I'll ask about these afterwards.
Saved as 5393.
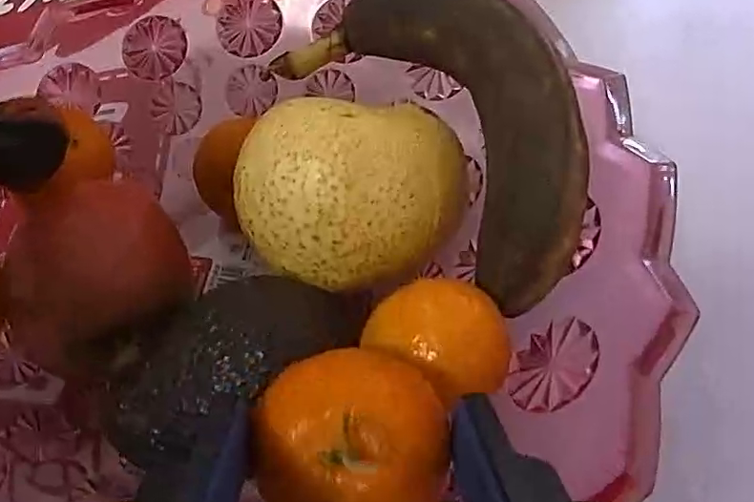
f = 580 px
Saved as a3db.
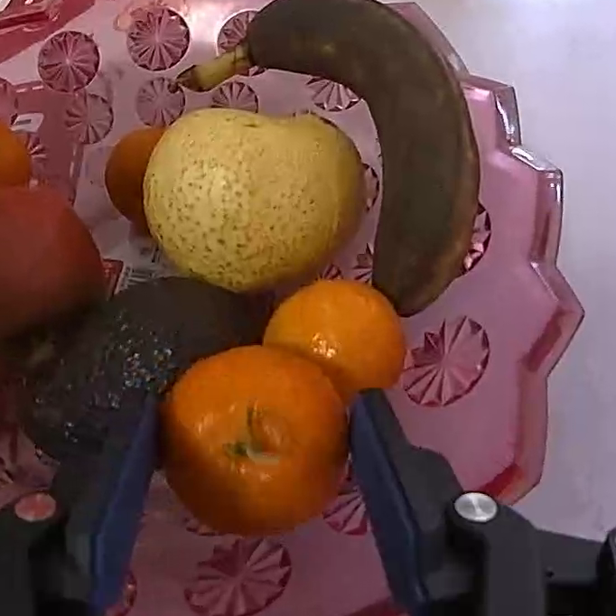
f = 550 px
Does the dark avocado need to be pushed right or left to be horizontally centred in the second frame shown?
right
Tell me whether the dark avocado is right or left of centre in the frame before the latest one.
left
